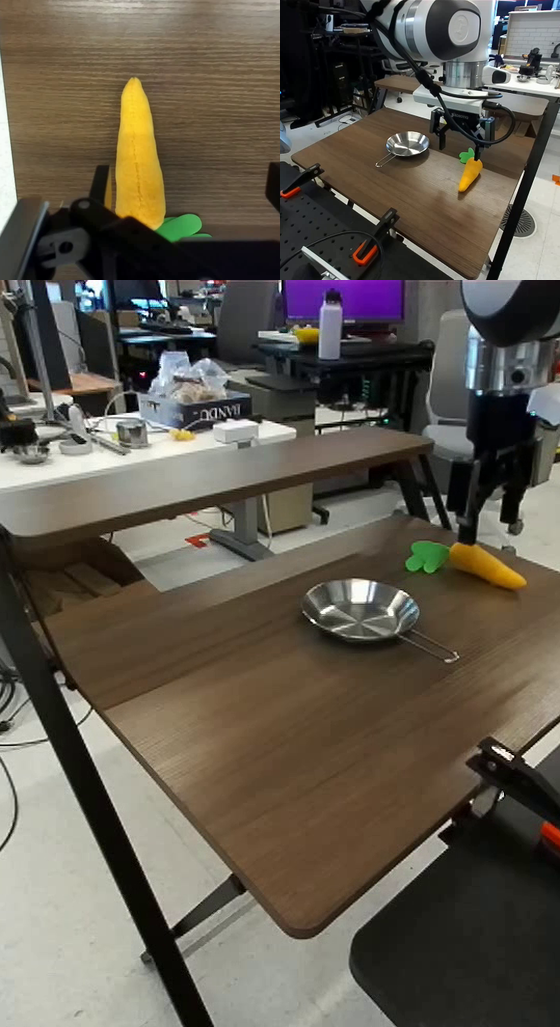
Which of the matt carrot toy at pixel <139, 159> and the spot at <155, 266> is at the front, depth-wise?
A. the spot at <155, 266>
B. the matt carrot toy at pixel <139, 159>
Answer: A
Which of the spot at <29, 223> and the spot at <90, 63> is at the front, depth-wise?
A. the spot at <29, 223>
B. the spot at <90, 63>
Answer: A
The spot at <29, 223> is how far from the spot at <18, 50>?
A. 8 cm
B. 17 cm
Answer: B
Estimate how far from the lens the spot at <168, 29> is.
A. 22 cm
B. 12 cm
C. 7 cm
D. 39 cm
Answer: A
